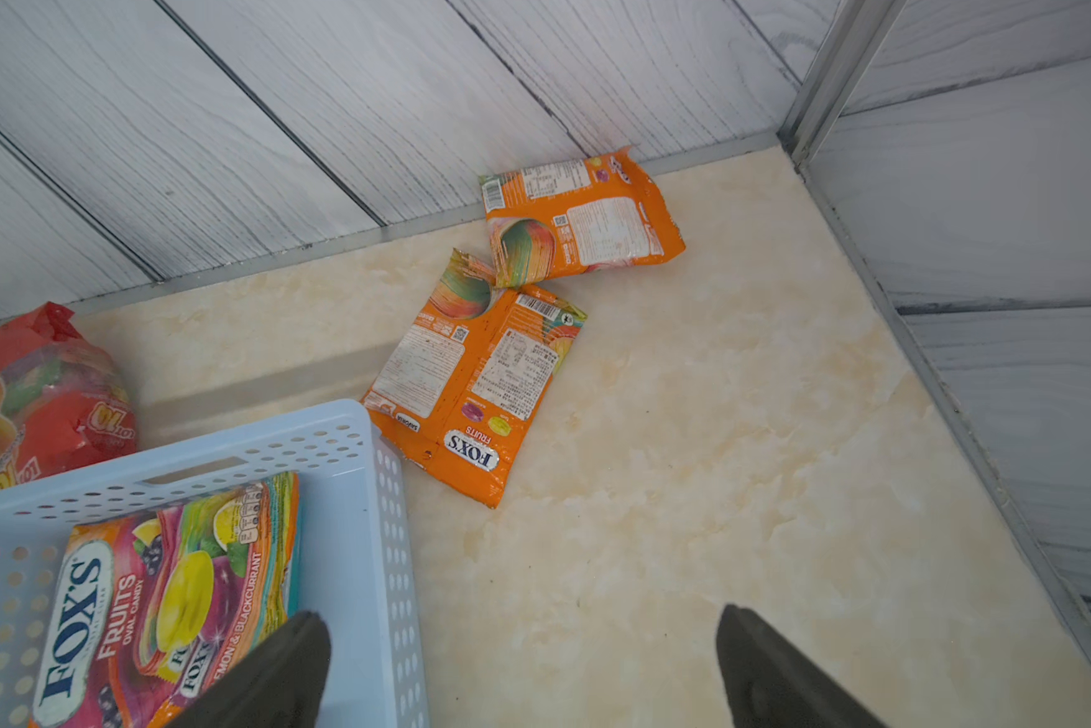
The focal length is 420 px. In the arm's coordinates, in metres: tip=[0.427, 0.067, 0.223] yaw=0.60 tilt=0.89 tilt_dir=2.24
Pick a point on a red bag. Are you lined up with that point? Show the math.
Red bag: at (33, 405)
Going straight down, the gripper lands at: (554, 593)
Offset right in the picture ≈ -0.374 m
Offset up in the picture ≈ 0.114 m
Picture right, in the arm's axes = (cos(yaw), sin(yaw)) = (cos(0.60), sin(0.60)) = (0.825, 0.565)
Picture up, in the arm's axes = (-sin(yaw), cos(yaw)) = (-0.565, 0.825)
Move = offset right × picture right + offset up × picture up = -0.374 × (0.825, 0.565) + 0.114 × (-0.565, 0.825) = (-0.373, -0.117) m
Goal = tip + move = (0.427, 0.067) + (-0.373, -0.117) = (0.054, -0.050) m
Length of the move = √((-0.373)² + (-0.117)²) = 0.391 m
Lined up (within 0.02 m)? 0.391 ≥ 0.02, so no
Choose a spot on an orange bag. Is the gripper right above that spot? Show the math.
Orange bag: at (452, 399)
Going straight down, the gripper lands at: (554, 593)
Offset right in the picture ≈ -0.076 m
Offset up in the picture ≈ 0.127 m
Picture right, in the arm's axes = (cos(yaw), sin(yaw)) = (cos(0.60), sin(0.60)) = (0.825, 0.565)
Picture up, in the arm's axes = (-sin(yaw), cos(yaw)) = (-0.565, 0.825)
Move = offset right × picture right + offset up × picture up = -0.076 × (0.825, 0.565) + 0.127 × (-0.565, 0.825) = (-0.134, 0.062) m
Goal = tip + move = (0.427, 0.067) + (-0.134, 0.062) = (0.293, 0.129) m
Length of the move = √((-0.134)² + 0.062²) = 0.148 m
Lined up (within 0.02 m)? 0.148 ≥ 0.02, so no
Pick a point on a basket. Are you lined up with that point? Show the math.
Basket: at (323, 441)
Going straight down, the gripper lands at: (554, 593)
Offset right in the picture ≈ -0.150 m
Offset up in the picture ≈ 0.085 m
Picture right, in the arm's axes = (cos(yaw), sin(yaw)) = (cos(0.60), sin(0.60)) = (0.825, 0.565)
Picture up, in the arm's axes = (-sin(yaw), cos(yaw)) = (-0.565, 0.825)
Move = offset right × picture right + offset up × picture up = -0.150 × (0.825, 0.565) + 0.085 × (-0.565, 0.825) = (-0.172, -0.015) m
Goal = tip + move = (0.427, 0.067) + (-0.172, -0.015) = (0.255, 0.052) m
Length of the move = √((-0.172)² + (-0.015)²) = 0.173 m
Lined up (within 0.02 m)? 0.173 ≥ 0.02, so no
